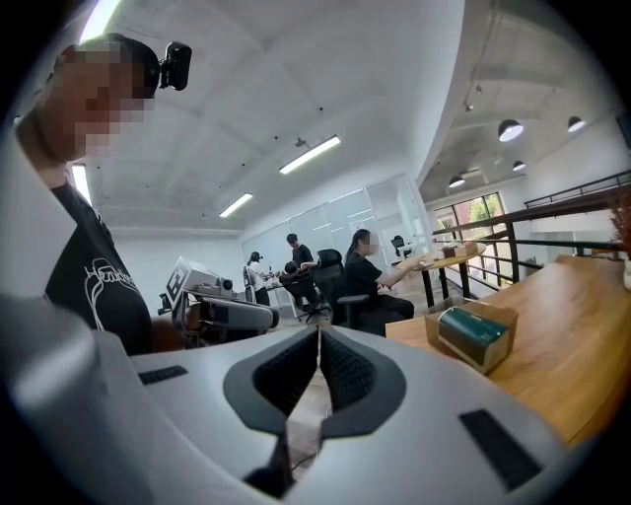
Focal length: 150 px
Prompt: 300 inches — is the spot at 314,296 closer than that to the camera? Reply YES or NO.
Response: YES.

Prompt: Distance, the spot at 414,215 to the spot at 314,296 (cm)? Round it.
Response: Around 298 centimeters, point to point.

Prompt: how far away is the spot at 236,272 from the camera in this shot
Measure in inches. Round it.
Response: 202 inches from the camera.

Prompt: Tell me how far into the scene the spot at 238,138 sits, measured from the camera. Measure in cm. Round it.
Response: I'd estimate 262 centimeters.

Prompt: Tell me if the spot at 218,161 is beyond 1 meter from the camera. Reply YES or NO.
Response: YES.

